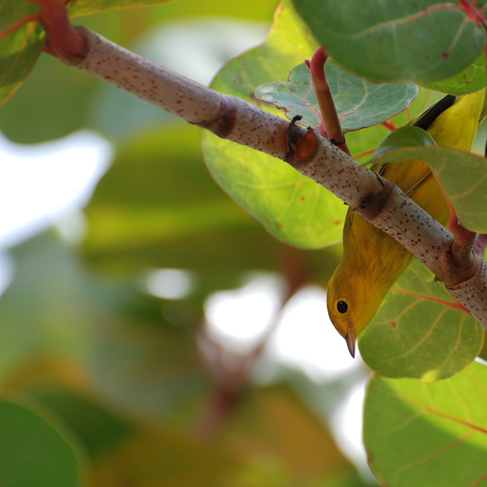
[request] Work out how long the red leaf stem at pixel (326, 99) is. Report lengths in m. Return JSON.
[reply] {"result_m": 0.039}
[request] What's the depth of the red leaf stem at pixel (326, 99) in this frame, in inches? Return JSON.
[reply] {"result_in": 13.7}
